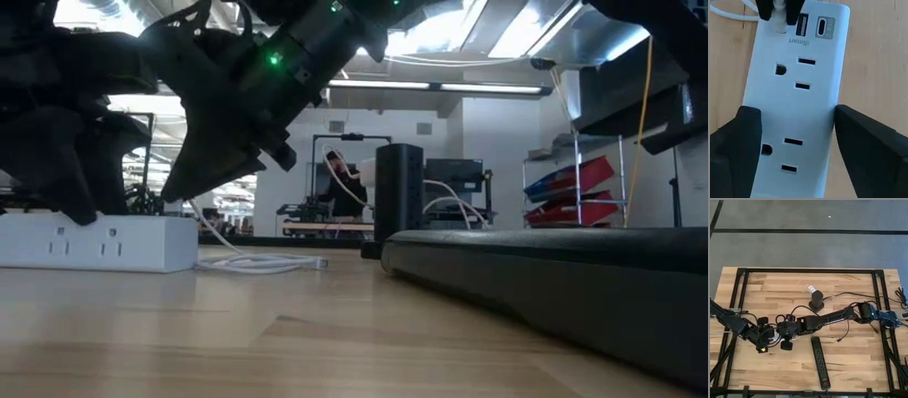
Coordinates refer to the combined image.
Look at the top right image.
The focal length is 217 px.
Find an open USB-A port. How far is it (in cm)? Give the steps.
Location: (802, 24)
Opposite edges: (800, 36), (803, 13)
Size in the image = √((803 - 800)² + (36 - 13)²) = 23 px
Actual size ≈ 1.1 cm
Distance = focal length · actual size / size in the image = 217 · 1.1 / 23 = 10.4 cm
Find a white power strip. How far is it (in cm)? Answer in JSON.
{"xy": [795, 92], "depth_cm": 9.9}
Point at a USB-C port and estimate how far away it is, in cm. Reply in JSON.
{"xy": [825, 27], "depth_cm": 10.1}
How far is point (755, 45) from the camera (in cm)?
10.3
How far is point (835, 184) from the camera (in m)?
0.129
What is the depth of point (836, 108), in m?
0.099
